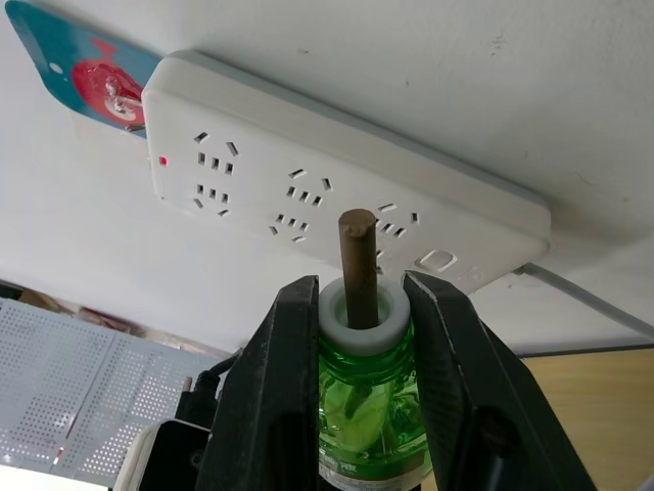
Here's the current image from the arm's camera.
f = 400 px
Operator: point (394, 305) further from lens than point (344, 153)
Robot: No.
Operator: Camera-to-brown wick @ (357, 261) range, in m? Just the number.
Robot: 0.078
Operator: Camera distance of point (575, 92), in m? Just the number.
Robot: 0.120
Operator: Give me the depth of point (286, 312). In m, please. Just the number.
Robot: 0.077
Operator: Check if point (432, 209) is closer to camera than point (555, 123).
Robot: No.
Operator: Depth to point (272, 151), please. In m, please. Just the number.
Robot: 0.147
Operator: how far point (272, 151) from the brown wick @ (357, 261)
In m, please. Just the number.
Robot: 0.083
